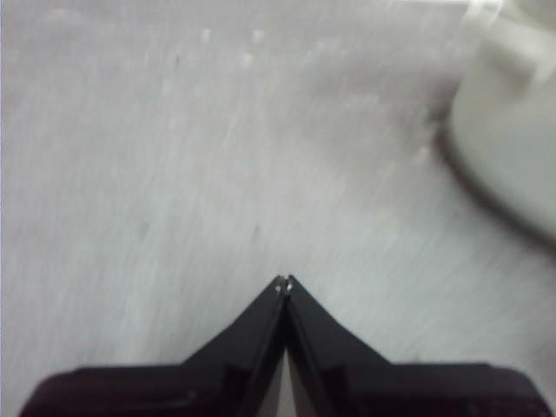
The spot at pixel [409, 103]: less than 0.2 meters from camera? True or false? False
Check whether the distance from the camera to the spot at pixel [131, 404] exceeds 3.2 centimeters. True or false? True
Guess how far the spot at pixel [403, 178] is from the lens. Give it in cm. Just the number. 32.0
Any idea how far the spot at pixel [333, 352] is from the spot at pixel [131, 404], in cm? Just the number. 4.3
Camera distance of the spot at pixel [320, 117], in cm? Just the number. 37.5
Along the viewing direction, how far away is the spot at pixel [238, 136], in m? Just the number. 0.341
